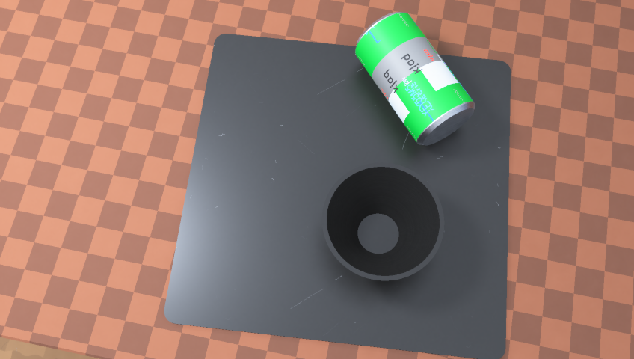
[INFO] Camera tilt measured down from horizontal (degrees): 71
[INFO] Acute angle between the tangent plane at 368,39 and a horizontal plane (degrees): 45
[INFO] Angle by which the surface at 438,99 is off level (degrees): 9
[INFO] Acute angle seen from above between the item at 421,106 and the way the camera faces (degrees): 30
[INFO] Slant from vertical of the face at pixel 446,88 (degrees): 76
